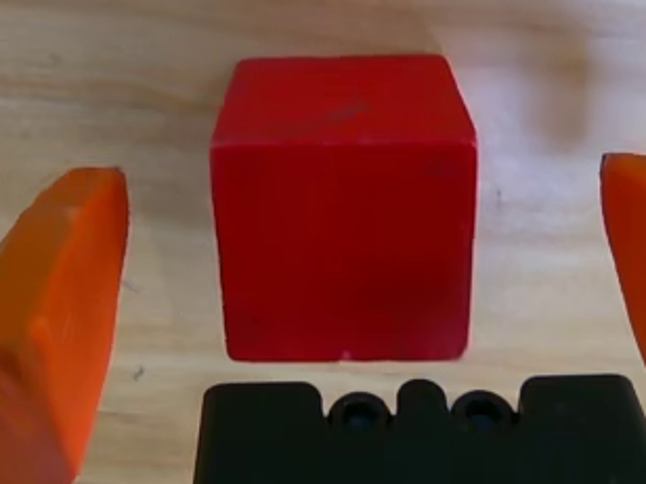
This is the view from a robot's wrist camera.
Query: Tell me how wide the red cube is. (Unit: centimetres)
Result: 3.9 cm
